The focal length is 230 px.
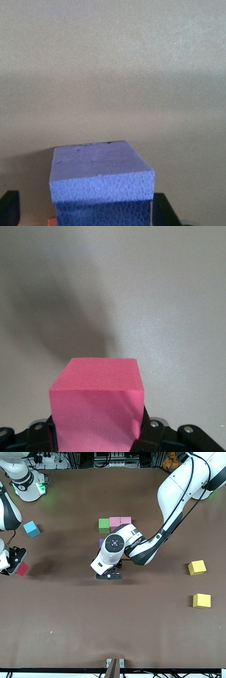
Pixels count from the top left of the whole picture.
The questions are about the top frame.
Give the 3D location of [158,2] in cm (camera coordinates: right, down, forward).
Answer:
(3.3, -8.0, 16.9)

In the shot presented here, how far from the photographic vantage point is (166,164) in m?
0.196

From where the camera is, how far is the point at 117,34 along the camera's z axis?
0.167 m

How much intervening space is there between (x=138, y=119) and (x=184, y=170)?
0.208ft

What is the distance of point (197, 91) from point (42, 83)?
4.78 inches

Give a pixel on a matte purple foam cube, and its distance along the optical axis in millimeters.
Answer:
(102, 202), 125 millimeters

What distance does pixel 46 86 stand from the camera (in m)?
0.165

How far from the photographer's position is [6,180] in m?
0.172

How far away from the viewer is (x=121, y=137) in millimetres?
183

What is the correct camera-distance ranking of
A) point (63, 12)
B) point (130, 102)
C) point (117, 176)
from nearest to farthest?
point (117, 176)
point (63, 12)
point (130, 102)

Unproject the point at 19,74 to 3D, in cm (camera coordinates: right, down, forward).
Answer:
(-6.6, -2.7, 15.9)

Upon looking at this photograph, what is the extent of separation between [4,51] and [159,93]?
11.7cm

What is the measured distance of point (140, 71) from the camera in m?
0.176

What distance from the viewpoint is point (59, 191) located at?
0.391ft

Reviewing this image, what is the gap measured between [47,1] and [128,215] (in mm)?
146

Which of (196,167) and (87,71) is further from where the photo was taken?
(196,167)

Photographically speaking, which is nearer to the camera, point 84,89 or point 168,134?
point 84,89

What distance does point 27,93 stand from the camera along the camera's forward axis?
163 mm
